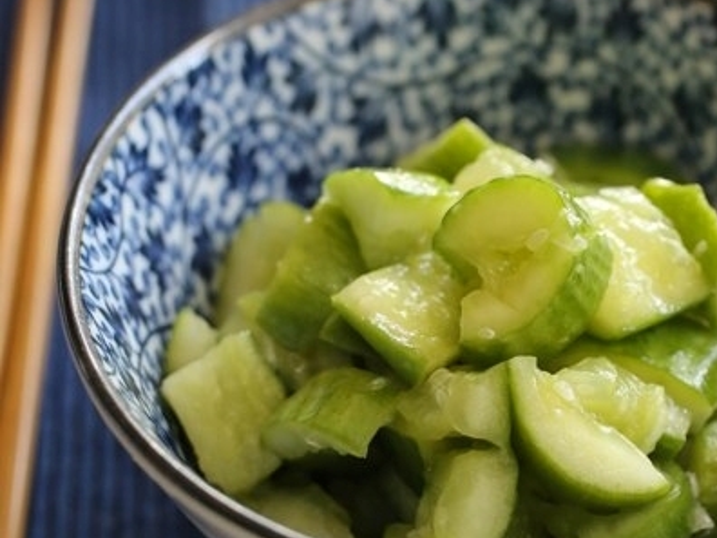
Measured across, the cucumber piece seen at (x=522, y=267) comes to 28 millimetres.
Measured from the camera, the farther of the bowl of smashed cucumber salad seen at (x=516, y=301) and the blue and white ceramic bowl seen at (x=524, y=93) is the blue and white ceramic bowl.
